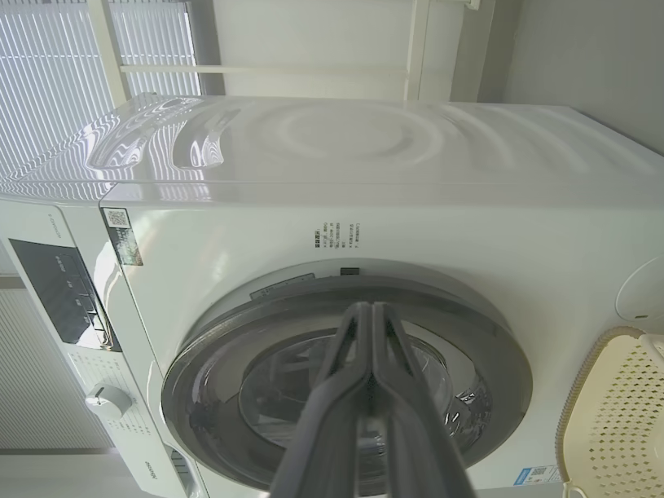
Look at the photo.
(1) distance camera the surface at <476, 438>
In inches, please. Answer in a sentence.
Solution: The surface at <476, 438> lies at roughly 22.1 in from the camera.
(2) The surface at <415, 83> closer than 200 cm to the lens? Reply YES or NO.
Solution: YES
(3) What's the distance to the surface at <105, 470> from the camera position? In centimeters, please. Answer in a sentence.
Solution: From where the picture was taken, the surface at <105, 470> is about 216.4 cm away.
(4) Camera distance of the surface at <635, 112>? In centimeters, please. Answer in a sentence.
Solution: Along the camera's viewing axis, the surface at <635, 112> is 61.7 cm out.
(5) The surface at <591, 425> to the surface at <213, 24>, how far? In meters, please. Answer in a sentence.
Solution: The estimated distance from the surface at <213, 24> to the surface at <591, 425> is 1.373 m.
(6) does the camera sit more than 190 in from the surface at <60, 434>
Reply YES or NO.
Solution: NO
